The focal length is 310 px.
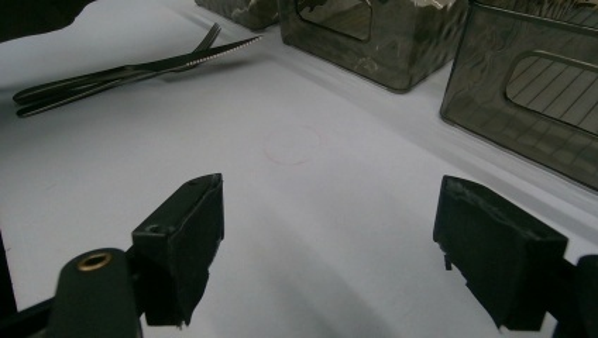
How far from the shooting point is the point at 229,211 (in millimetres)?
176

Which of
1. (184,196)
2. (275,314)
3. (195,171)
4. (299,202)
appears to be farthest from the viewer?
(195,171)

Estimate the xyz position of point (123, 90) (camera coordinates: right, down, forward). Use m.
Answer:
(-0.161, -0.072, 0.280)

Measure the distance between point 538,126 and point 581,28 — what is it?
0.163ft

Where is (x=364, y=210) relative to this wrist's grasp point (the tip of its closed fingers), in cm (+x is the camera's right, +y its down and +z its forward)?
(2.7, 1.6, 5.5)

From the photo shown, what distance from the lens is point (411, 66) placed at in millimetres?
220

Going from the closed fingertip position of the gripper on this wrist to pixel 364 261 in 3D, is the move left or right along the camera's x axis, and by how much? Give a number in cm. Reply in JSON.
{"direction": "right", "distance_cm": 2.3}

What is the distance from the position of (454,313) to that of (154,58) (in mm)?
337

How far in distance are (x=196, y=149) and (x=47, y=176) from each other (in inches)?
4.15

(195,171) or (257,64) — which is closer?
(195,171)

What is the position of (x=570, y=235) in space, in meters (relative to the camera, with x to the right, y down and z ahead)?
(0.130, 0.032, 0.146)

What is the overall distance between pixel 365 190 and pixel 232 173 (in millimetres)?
84

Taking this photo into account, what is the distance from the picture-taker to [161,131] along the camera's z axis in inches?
9.18

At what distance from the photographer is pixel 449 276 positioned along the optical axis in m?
0.139

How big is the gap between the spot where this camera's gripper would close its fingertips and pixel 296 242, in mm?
57

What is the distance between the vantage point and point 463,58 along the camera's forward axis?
177mm

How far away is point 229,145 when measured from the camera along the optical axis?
0.215 meters

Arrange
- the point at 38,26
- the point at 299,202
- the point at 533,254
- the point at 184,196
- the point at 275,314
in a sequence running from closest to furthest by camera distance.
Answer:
the point at 533,254, the point at 184,196, the point at 275,314, the point at 299,202, the point at 38,26

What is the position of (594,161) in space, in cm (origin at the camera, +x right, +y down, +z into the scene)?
(14.8, -0.4, 15.3)

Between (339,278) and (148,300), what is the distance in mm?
95

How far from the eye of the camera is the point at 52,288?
15.5 cm

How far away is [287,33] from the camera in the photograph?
297mm

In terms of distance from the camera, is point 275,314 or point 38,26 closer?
point 275,314

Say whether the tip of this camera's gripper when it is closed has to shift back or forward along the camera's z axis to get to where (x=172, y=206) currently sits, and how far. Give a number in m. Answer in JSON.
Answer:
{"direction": "back", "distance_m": 0.037}

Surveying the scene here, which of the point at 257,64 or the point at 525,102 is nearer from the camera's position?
the point at 525,102

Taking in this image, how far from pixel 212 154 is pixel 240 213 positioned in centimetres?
5.7

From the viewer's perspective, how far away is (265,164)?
19.9 centimetres
